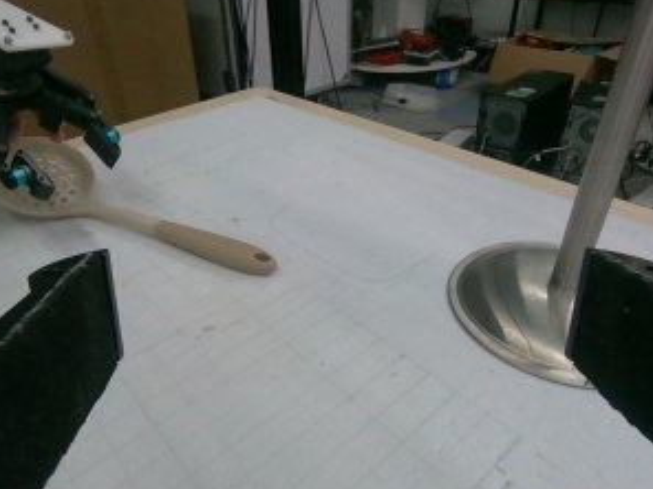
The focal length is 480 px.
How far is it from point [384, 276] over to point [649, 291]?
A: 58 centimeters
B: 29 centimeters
B
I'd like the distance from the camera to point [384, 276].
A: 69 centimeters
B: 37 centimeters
B
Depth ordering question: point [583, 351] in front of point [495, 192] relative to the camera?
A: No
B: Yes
B
